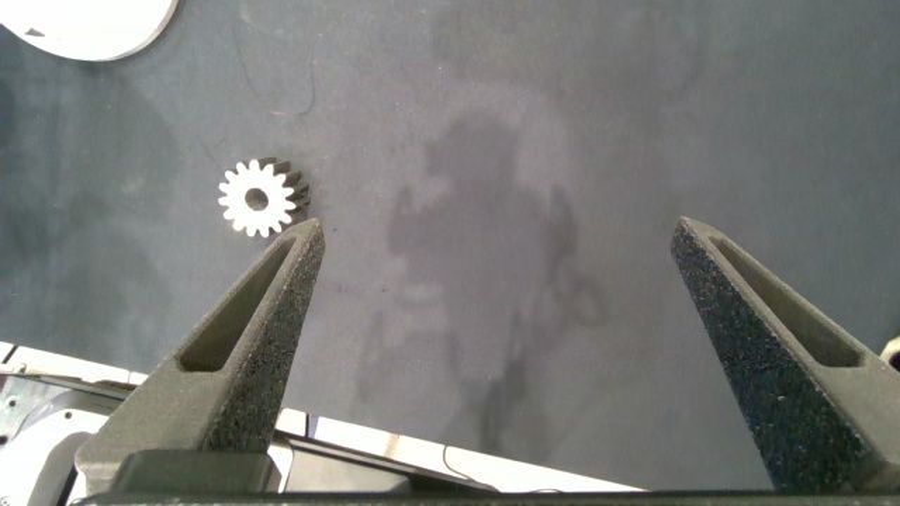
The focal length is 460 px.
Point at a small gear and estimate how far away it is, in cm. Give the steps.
Pixel: (263, 201)
Edges: (223, 205), (307, 188)
Size in pixels = sqrt((307 - 223)^2 + (205 - 188)^2) = 86 px
Actual size ≈ 5.4 cm
Depth = focal length * actual size / size in pixels = 460 * 5.4 / 86 = 28.9 cm
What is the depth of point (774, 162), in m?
0.310
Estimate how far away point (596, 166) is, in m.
0.314
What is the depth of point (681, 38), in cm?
29.2
